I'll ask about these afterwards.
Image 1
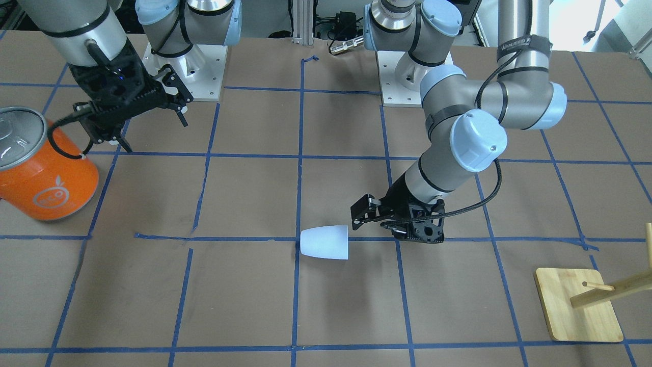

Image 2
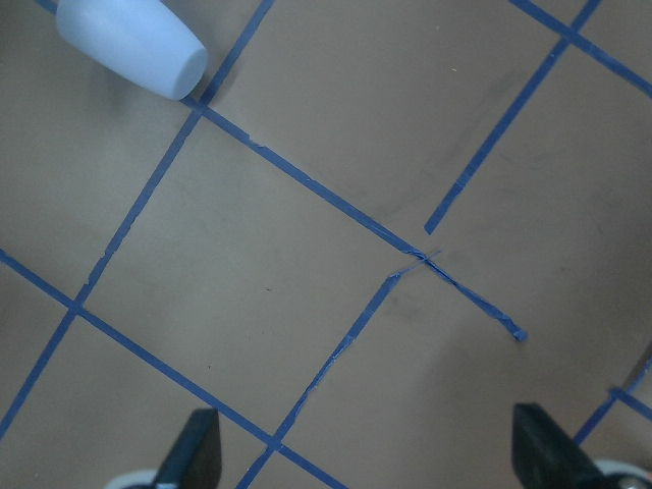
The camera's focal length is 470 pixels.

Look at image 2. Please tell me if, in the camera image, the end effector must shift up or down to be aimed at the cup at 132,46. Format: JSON {"value": "up"}
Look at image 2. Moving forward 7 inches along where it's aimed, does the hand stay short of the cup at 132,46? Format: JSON {"value": true}
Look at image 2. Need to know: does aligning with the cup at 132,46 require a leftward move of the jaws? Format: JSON {"value": true}
